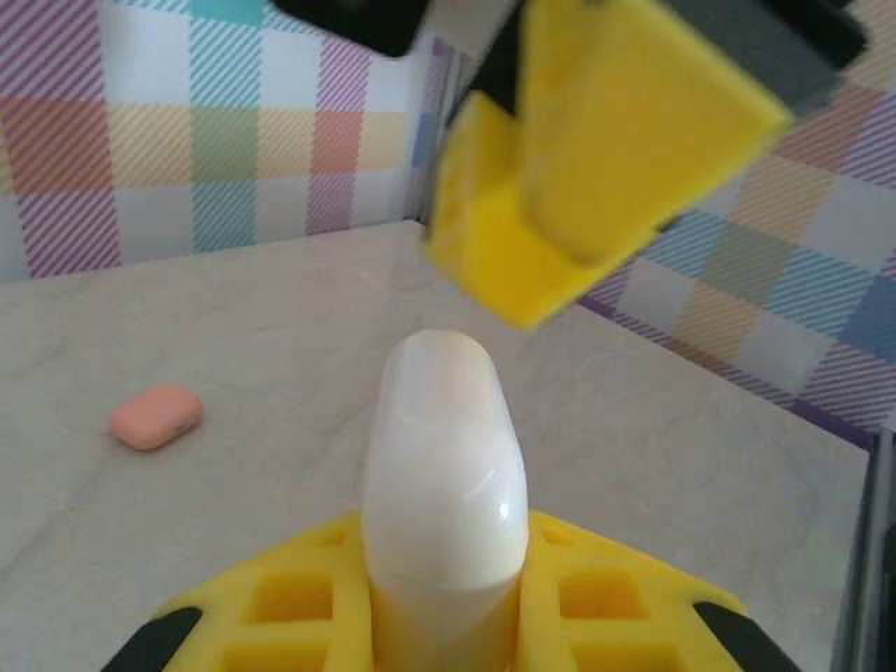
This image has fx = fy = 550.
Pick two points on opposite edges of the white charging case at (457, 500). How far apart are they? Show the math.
Actual size ≈ 2.1 cm
Endpoints: (360, 500), (528, 500)
Apparent size = 528 − 360 = 168 px
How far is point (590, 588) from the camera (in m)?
0.068
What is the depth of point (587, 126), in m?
0.078
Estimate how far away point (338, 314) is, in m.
0.613
